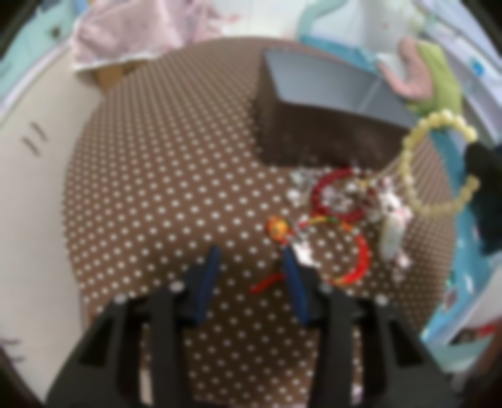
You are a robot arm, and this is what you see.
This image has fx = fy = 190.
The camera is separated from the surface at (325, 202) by 153 mm.
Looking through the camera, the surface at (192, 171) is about 154 mm away.
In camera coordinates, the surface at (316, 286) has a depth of 76 mm.
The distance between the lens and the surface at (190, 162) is 158 mm.
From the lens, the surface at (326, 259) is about 134 mm away.
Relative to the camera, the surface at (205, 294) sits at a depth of 82 mm.
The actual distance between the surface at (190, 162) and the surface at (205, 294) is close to 113 mm.
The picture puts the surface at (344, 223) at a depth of 143 mm.
